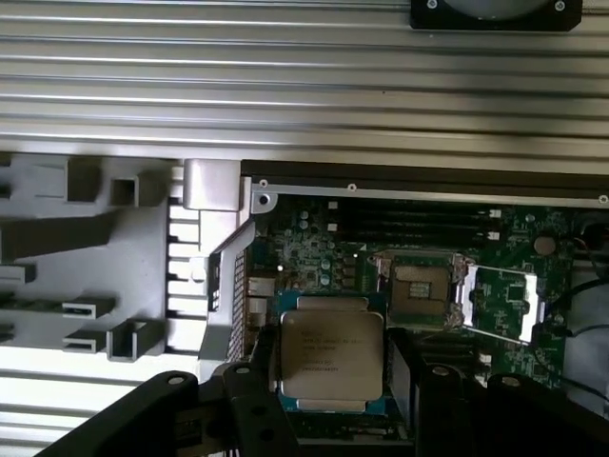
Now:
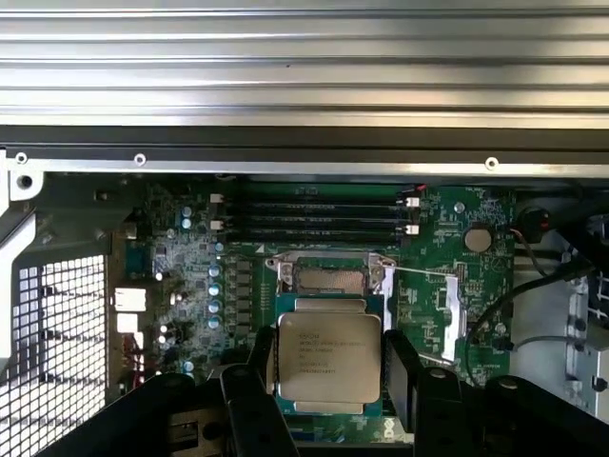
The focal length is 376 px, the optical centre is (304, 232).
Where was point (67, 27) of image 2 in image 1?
[201, 55]
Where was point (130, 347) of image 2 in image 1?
[253, 325]
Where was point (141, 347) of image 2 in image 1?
[263, 326]
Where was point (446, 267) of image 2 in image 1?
[516, 266]
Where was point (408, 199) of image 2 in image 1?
[492, 211]
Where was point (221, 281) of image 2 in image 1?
[329, 273]
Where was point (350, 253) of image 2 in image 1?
[438, 253]
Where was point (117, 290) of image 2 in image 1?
[251, 279]
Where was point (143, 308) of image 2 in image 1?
[272, 294]
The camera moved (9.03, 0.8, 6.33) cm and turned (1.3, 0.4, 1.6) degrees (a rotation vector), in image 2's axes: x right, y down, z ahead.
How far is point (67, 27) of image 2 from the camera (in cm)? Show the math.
Match in image 1: (201, 55)
Lens distortion: small
With the camera's turn undone = (201, 55) rotated by (-1.3, -0.4, -1.6) degrees = (194, 68)
Shift in x = 194 - 67 = 127 px
Pixels from centre = 194 - 304 = -110 px
Depth = (focal length * move right - pixels from centre * move ahead) / shift = (376 * 9.03 - (-110) * 6.33) / 127 = (3395.28 - (-696.3)) / 127 = 4091.58 / 127 = 32.2 cm
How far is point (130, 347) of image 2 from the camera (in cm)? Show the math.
Match in image 1: (253, 325)
Lens distortion: small
With the camera's turn undone = (253, 325) rotated by (-1.3, -0.4, -1.6) degrees = (253, 336)
Shift in x = 253 - 130 = 123 px
Pixels from centre = 253 - 304 = -51 px
Depth = (focal length * move right - pixels from centre * move ahead) / shift = (376 * 9.03 - (-51) * 6.33) / 123 = (3395.28 - (-322.83)) / 123 = 3718.11 / 123 = 30.2 cm
